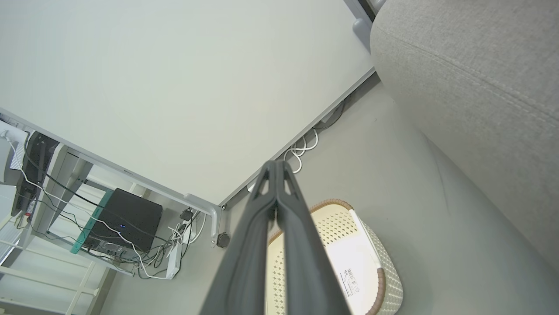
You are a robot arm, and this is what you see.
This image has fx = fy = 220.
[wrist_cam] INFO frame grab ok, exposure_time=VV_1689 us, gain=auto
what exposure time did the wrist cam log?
The wrist cam logged an exposure time of VV_1689 us.
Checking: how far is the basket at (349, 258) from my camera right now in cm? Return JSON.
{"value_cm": 51.6}
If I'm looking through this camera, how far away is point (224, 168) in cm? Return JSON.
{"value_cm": 92.0}
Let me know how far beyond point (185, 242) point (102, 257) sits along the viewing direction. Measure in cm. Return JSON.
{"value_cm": 41.0}
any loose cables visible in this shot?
Yes, there are loose cables in view.
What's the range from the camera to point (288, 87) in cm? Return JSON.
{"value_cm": 72.9}
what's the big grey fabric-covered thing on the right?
It looks like a piece of upholstered furniture, probably a sofa.
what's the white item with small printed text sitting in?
the cream perforated basket
